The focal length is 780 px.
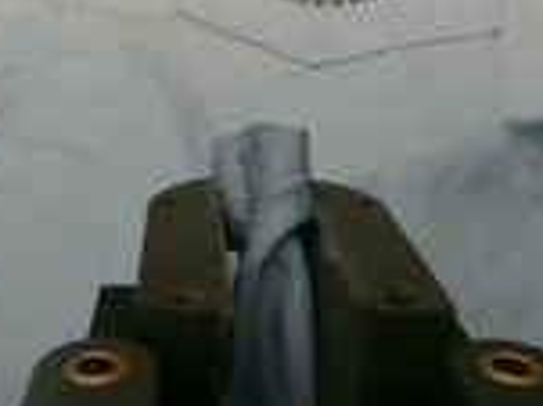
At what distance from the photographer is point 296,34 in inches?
8.34

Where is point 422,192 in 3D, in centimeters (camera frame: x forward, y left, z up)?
(17.3, -3.2, 0.2)

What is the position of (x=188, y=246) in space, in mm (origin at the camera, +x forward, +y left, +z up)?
(88, 9, -5)

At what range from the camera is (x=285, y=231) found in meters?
0.101

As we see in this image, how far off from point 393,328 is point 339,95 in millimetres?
125

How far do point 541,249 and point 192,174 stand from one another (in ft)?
0.247

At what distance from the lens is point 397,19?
21.3 centimetres

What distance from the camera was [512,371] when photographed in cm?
7.5

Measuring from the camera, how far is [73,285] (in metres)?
0.160

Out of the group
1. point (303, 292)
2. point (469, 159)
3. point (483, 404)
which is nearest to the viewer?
point (483, 404)

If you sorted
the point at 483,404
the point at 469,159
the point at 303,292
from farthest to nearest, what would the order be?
the point at 469,159
the point at 303,292
the point at 483,404

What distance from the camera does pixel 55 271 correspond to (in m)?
0.163

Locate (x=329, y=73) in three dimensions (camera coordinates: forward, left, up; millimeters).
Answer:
(200, -14, 33)

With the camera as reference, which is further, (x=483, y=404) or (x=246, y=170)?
(x=246, y=170)

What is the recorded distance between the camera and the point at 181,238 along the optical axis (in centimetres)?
9.0

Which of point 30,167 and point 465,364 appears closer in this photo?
point 465,364

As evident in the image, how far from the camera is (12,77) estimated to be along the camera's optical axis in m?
0.205

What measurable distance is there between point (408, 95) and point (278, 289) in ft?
0.358

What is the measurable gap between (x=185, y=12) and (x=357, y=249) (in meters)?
0.148

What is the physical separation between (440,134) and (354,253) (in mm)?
104

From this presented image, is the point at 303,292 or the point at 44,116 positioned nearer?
the point at 303,292

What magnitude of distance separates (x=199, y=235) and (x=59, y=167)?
0.334ft

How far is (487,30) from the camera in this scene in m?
0.209
